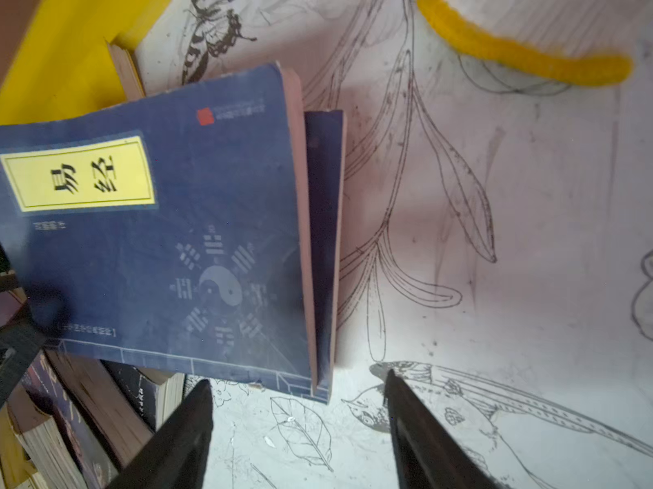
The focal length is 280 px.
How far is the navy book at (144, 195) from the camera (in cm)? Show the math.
Real size ≈ 13.5 cm
Edge pixels: (137, 365), (149, 97)
Apparent size = √((149 - 137)² + (365 - 97)²) = 268 px
Depth = focal length · real size / apparent size = 280 · 13.5 / 268 = 14.1 cm
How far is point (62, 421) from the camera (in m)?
0.25
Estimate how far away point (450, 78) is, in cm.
11.9
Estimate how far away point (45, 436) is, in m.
0.23
